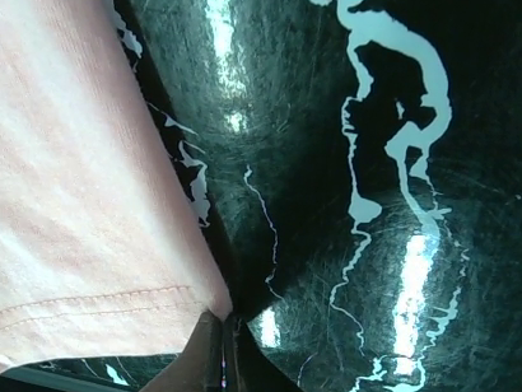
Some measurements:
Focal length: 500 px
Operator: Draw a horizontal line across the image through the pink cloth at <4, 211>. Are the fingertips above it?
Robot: no
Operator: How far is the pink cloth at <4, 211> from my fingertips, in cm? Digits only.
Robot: 7.1
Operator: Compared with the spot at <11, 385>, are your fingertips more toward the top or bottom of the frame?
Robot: top
